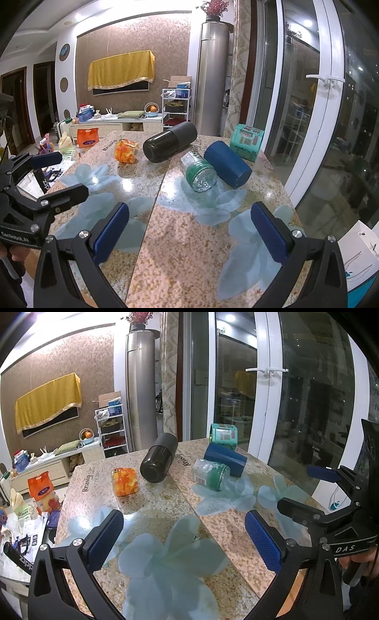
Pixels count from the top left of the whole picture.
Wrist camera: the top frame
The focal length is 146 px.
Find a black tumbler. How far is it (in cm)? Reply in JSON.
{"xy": [169, 143], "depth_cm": 40.2}
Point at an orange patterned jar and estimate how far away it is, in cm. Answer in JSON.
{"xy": [126, 151], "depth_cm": 36.2}
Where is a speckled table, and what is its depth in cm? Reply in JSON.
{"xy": [177, 237], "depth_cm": 22.2}
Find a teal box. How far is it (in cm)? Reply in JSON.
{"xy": [247, 142], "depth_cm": 40.3}
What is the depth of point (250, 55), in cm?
115.3
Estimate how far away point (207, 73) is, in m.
1.417
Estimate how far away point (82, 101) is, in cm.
191.1
